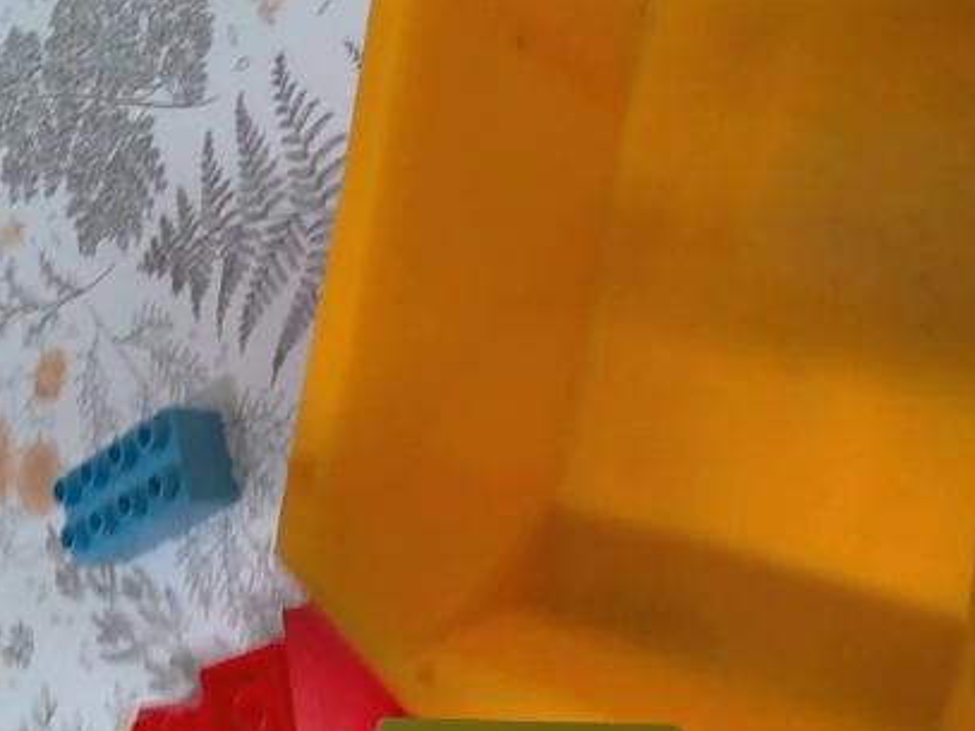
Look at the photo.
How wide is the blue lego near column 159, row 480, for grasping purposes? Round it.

~3 centimetres

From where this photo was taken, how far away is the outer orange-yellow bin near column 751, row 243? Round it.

~20 centimetres

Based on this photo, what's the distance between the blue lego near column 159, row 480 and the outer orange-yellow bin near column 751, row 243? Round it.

~18 centimetres

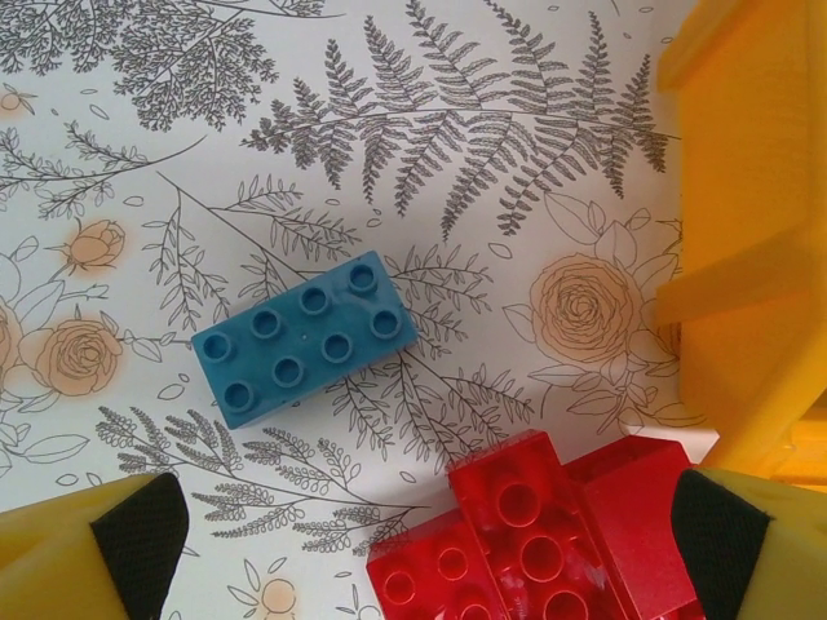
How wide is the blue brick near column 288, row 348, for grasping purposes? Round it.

~3 centimetres

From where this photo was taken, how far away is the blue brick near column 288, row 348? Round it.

~15 centimetres

